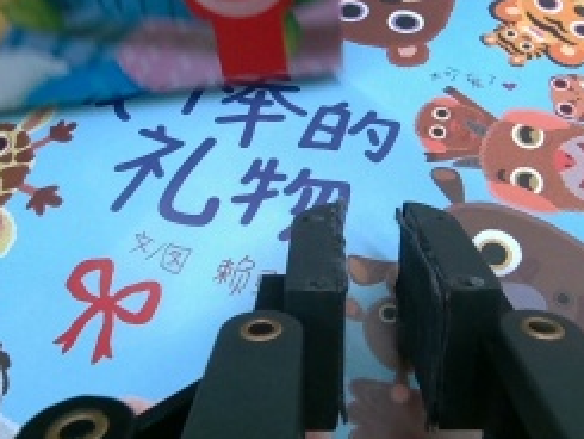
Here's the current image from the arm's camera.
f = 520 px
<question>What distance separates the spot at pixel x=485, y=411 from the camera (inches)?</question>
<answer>2.8 inches</answer>
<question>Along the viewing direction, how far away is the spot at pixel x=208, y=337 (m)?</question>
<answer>0.111 metres</answer>
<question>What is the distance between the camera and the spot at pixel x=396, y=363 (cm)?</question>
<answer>10.3 centimetres</answer>
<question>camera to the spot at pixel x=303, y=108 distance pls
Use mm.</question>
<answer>143 millimetres</answer>
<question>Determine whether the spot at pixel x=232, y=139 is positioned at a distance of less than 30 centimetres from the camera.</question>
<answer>Yes</answer>
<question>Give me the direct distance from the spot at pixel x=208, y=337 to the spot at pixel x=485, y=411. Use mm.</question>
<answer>59 millimetres</answer>
